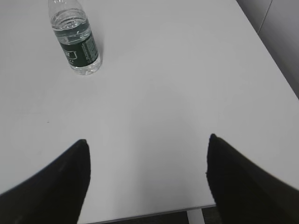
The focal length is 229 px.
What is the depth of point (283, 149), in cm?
34.8
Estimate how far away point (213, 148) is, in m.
0.115
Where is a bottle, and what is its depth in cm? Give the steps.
Location: (75, 39)
Edge pixels: (58, 40), (91, 29)
Size in the image = sqrt((91 - 58)^2 + (40 - 29)^2) = 35 px
Actual size ≈ 5.8 cm
Distance = focal length * actual size / size in the image = 229 * 5.8 / 35 = 37.9 cm
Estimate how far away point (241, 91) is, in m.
0.414
